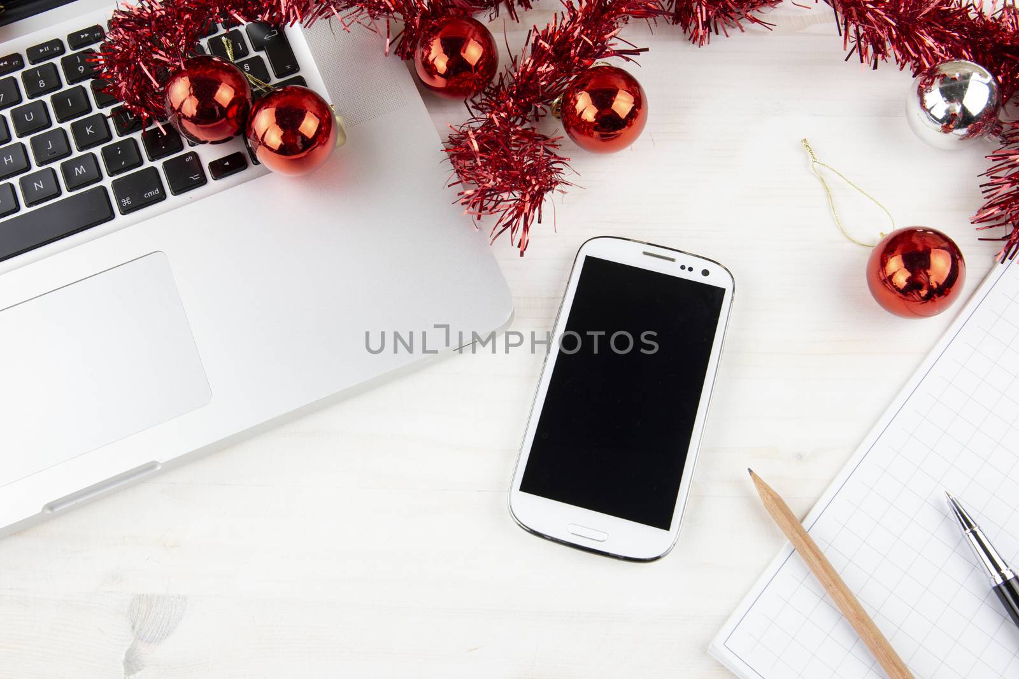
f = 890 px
<question>What's the actual width across the silver christmas bauble at (953, 104) in centimetres? No need to be exact.</question>
<answer>Approx. 4 cm.</answer>
<question>I'm about to grab the shiny red ornament ball at (916, 272). How wide is it in centimetres? No need to be exact.</question>
<answer>Approx. 4 cm.</answer>
<question>Could a parallel gripper set to 20 cm close around the white smartphone? Return a boolean.</question>
<answer>True</answer>
<question>Figure out the length of the white smartphone. Measure in centimetres. No need to be exact.</question>
<answer>Approx. 13 cm.</answer>
<question>Please report the distance between the lens and the shiny red ornament ball at (916, 272). Measure in centimetres. No need to be exact.</question>
<answer>Approx. 37 cm.</answer>
